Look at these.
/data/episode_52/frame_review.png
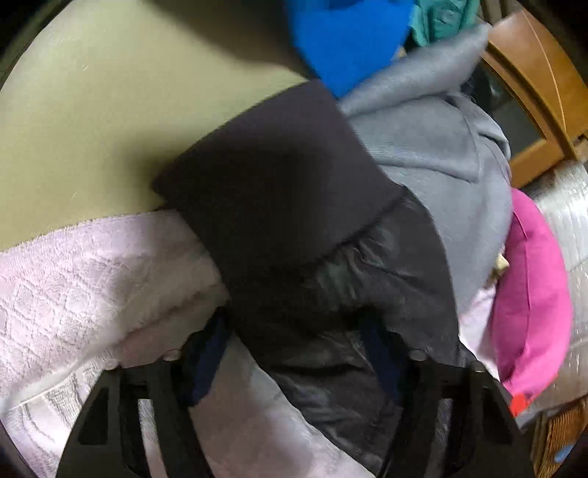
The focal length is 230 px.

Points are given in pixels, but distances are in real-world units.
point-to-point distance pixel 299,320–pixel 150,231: 8.8 centimeters
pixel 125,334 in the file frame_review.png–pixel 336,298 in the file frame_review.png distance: 11.1 centimeters
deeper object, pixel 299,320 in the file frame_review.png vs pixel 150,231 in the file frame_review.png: pixel 299,320 in the file frame_review.png
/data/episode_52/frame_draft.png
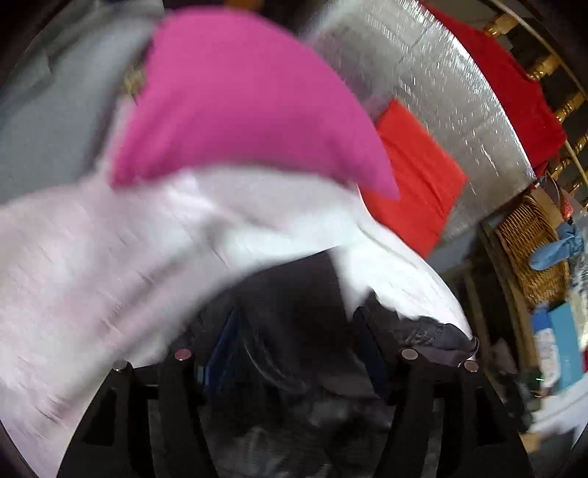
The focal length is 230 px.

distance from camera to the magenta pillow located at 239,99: 14.9 centimeters
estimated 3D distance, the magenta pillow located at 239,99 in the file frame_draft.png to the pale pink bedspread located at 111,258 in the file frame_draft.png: 18.8 centimeters
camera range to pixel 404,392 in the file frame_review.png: 6.2 centimeters
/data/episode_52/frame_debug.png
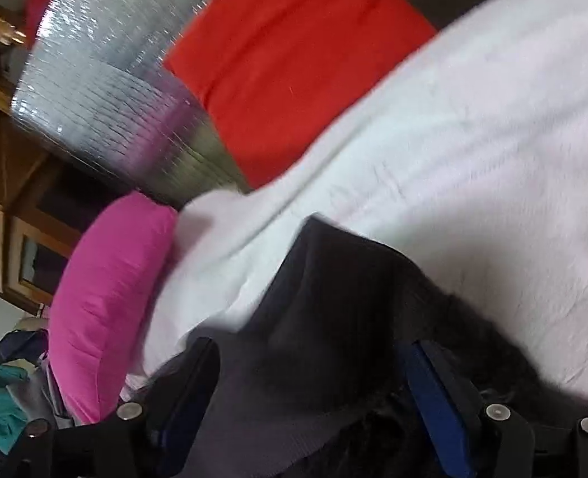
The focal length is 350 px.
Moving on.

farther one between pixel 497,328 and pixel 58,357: pixel 58,357
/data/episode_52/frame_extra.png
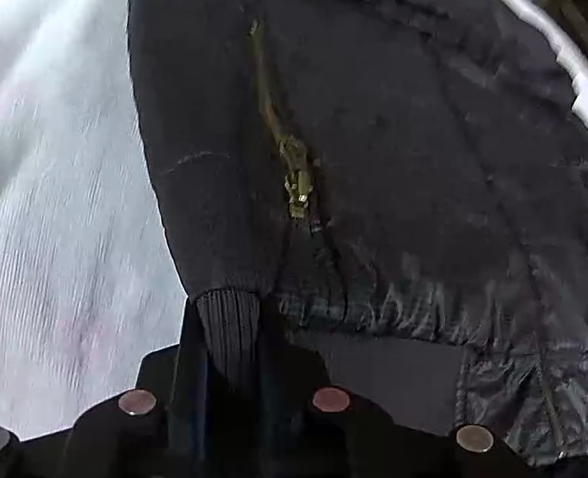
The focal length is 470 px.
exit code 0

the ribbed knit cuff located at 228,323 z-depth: 10.5 centimeters
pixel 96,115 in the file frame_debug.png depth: 71.8 centimeters
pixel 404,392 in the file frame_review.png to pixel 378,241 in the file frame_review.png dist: 8.1 centimeters
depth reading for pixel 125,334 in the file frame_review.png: 8.1 centimeters
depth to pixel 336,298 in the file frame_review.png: 11.7 centimeters
